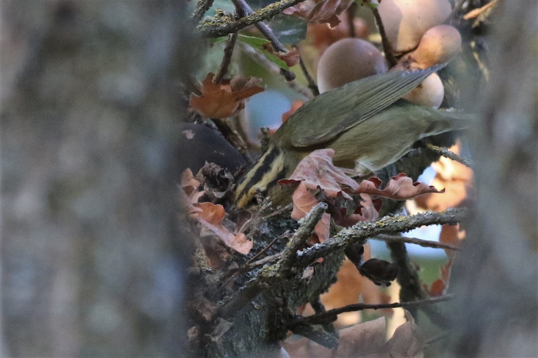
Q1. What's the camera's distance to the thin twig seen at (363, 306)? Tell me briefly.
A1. About 355 mm from the camera.

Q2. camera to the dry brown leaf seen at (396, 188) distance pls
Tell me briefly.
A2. About 351 mm.

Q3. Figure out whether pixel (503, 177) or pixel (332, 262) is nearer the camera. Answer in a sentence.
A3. That's pixel (503, 177).

